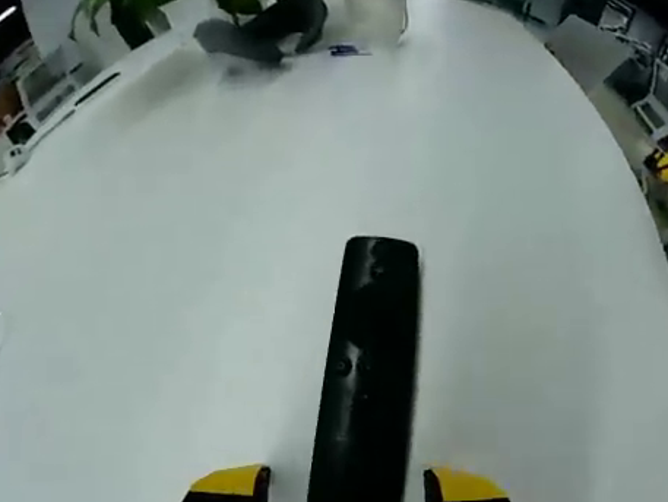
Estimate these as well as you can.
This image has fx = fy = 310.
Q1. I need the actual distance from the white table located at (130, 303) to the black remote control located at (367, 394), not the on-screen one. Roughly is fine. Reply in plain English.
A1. Measured in 3D, the distance from the white table located at (130, 303) to the black remote control located at (367, 394) is 154 millimetres.

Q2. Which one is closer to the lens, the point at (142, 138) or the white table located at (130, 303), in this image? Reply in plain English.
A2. Between the white table located at (130, 303) and the point at (142, 138), the nearer to the camera turns out to be the white table located at (130, 303).

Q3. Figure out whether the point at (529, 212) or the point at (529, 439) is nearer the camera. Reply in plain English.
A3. Measured from the camera, the closer of the point at (529, 439) and the point at (529, 212) is the point at (529, 439).

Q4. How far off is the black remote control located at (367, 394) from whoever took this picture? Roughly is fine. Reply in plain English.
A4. From the lens, the black remote control located at (367, 394) is about 118 millimetres away.

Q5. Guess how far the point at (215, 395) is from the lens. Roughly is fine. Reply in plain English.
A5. In camera coordinates, the point at (215, 395) has a depth of 132 millimetres.

